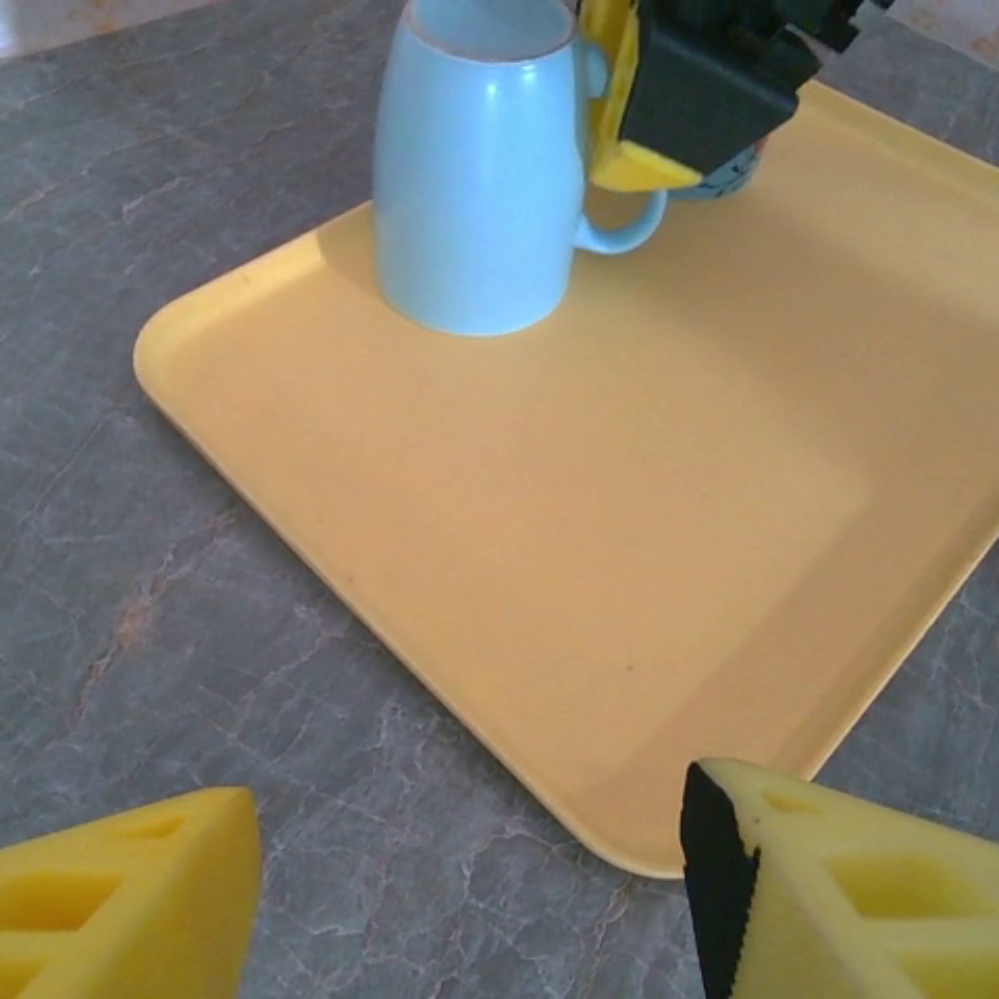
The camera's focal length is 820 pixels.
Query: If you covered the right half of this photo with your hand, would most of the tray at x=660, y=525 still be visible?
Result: no
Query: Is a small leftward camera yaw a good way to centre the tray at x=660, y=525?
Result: no
